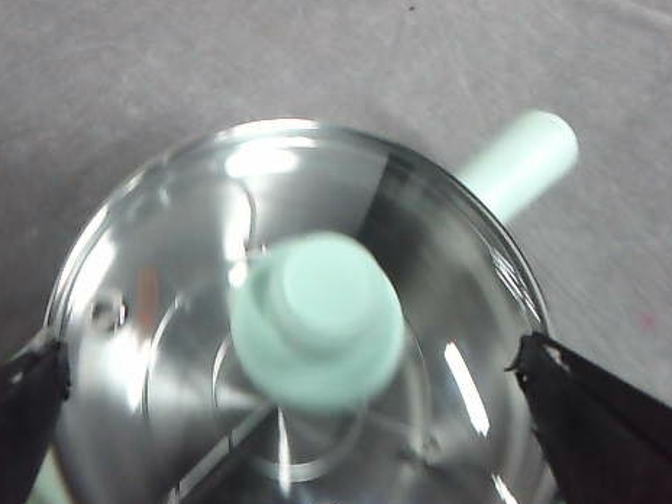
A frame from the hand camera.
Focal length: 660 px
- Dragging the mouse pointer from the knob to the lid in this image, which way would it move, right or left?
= left
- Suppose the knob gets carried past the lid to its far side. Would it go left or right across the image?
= left
